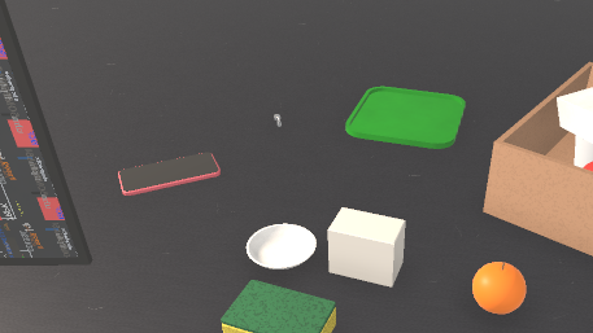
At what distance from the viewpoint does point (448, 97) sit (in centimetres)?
117.0

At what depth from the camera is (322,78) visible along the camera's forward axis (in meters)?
1.29

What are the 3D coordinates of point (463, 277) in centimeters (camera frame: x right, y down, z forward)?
(21.7, 14.5, 72.6)

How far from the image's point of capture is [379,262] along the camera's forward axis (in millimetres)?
706

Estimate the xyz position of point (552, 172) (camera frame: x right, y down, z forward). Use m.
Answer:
(0.340, 0.008, 0.738)

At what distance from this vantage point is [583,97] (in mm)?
841

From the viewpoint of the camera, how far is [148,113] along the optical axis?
1179 mm

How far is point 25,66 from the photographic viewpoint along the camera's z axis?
0.53 meters

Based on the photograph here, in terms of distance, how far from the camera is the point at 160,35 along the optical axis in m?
1.56

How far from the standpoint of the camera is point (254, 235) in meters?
0.80

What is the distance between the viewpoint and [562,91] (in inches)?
36.12
